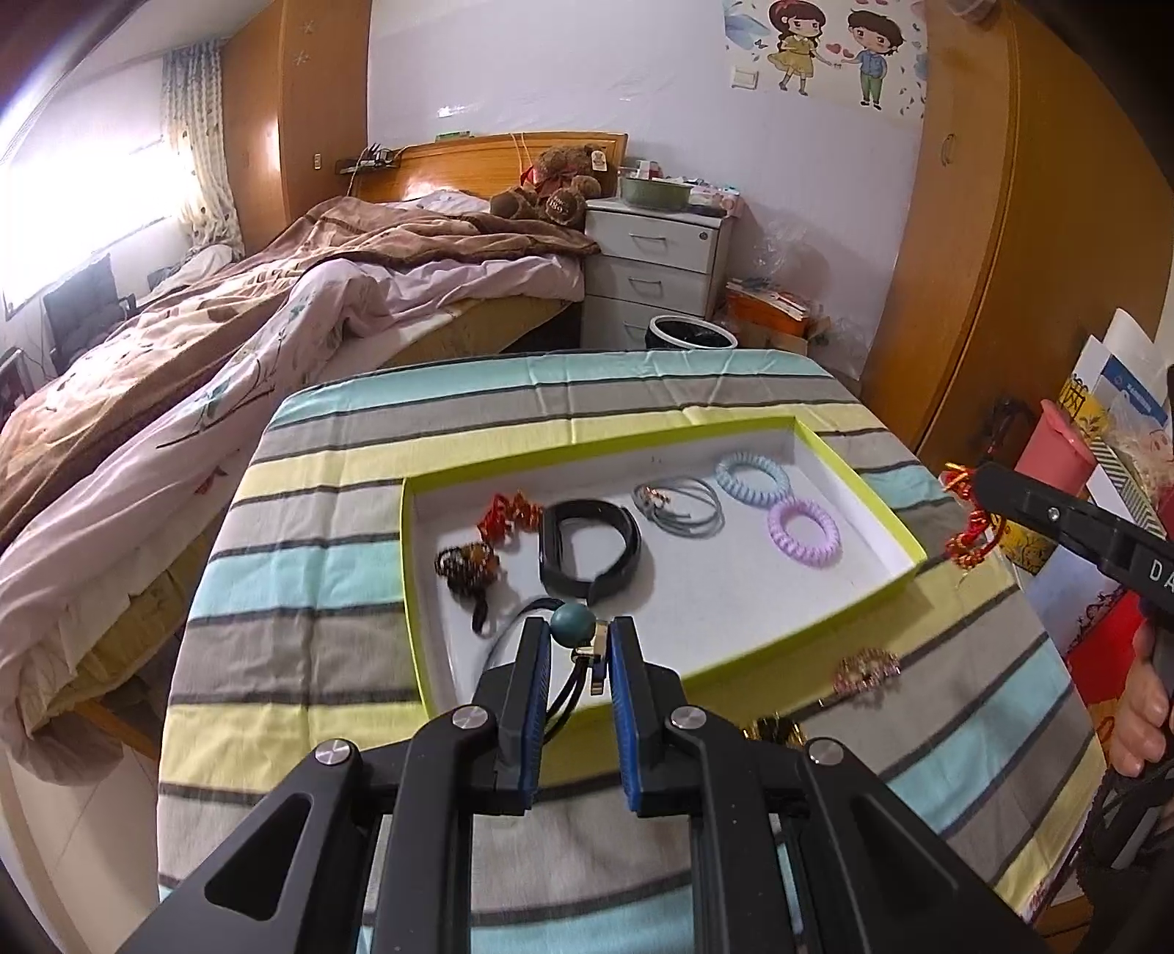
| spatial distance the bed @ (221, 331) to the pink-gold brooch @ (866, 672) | 104 cm. |
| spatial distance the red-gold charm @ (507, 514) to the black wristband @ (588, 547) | 5 cm. |
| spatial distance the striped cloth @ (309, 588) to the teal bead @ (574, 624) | 18 cm. |
